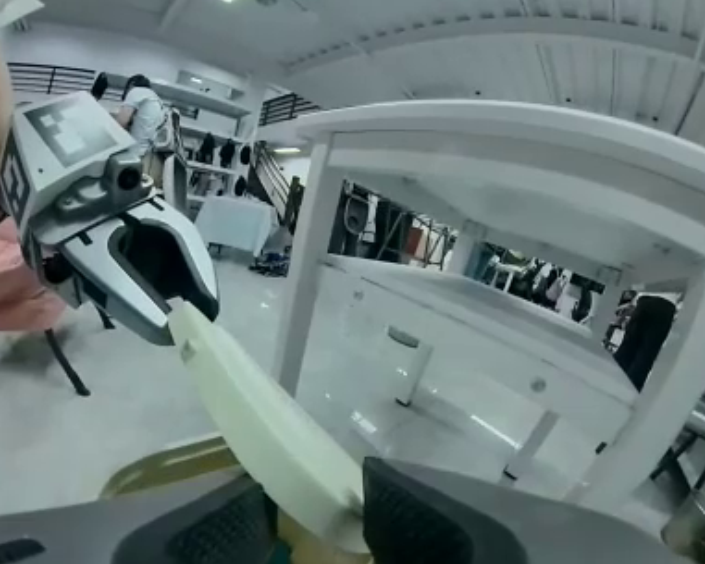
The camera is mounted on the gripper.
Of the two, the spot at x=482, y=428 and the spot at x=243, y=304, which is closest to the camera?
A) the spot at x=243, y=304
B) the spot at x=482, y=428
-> B)
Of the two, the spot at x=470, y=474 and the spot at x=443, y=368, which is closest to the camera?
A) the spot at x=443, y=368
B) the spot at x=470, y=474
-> B)
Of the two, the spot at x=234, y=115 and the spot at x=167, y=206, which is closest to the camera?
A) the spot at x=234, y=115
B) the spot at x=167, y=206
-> B)
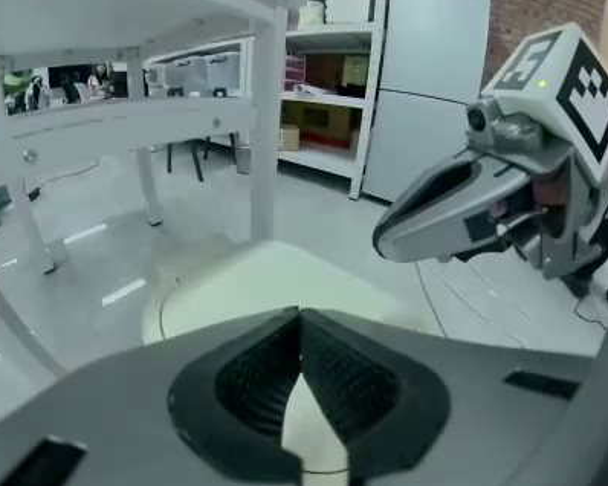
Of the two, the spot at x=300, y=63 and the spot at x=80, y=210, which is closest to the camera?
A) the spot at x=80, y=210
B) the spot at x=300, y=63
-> A)
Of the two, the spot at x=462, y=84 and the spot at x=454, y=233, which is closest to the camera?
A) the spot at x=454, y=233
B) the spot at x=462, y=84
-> A)
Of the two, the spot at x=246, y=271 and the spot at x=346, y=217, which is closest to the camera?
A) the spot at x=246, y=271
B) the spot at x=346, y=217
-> A)
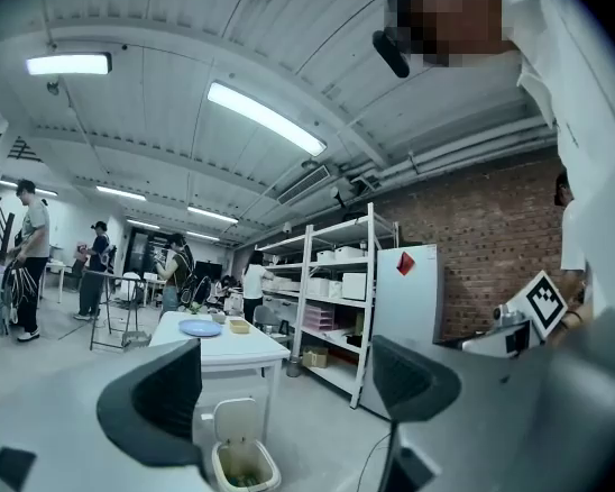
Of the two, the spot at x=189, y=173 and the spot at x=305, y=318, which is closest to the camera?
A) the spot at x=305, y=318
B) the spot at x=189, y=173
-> A)
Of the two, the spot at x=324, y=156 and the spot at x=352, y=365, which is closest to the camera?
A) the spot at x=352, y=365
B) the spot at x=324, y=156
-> A)
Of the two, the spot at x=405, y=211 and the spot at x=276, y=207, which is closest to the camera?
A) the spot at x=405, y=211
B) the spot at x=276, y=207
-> A)
